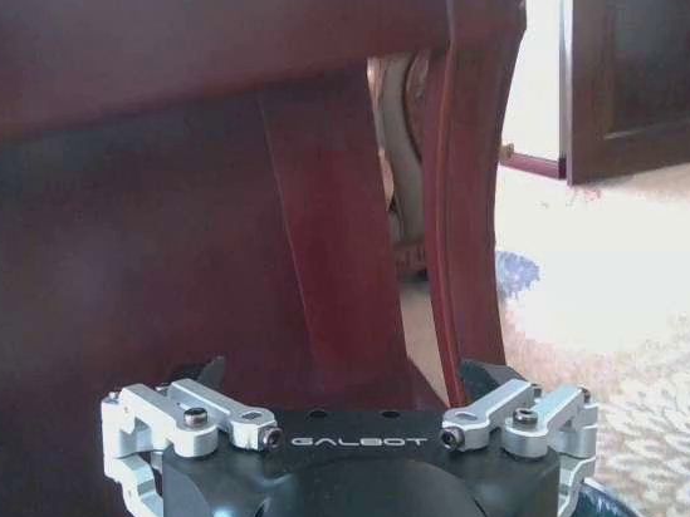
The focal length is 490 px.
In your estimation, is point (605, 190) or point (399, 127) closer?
point (399, 127)

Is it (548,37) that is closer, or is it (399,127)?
(399,127)

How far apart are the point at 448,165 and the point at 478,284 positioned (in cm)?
14.4

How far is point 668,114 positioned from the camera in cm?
194.5

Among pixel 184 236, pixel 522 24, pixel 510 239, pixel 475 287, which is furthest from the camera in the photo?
pixel 510 239

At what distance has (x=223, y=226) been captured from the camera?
0.802 meters

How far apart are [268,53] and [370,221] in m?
0.535

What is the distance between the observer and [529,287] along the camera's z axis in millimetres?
1312

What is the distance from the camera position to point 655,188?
1827 mm

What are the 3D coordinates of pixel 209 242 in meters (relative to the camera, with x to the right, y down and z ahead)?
(-0.225, -0.026, 0.804)

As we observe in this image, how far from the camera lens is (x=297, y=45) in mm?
348

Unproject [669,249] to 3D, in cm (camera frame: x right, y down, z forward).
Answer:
(89.5, -2.7, 139.7)

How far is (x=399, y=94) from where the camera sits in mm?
1139

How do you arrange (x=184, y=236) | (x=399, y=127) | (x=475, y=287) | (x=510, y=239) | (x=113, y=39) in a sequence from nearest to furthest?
(x=113, y=39) → (x=475, y=287) → (x=184, y=236) → (x=399, y=127) → (x=510, y=239)

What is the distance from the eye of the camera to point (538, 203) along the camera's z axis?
188.5cm

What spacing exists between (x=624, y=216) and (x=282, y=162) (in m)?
1.326

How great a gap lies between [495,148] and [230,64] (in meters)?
0.257

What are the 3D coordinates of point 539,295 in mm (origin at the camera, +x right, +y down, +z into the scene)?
(492, 94, 1271)

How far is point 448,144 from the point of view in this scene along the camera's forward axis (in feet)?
1.496

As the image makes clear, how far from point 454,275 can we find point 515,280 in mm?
896

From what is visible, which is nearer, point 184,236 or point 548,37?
point 184,236

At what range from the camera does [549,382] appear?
38.33 inches

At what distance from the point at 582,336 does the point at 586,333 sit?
1.5cm
